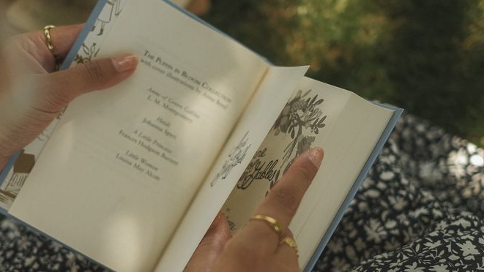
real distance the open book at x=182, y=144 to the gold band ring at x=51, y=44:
4.3 in
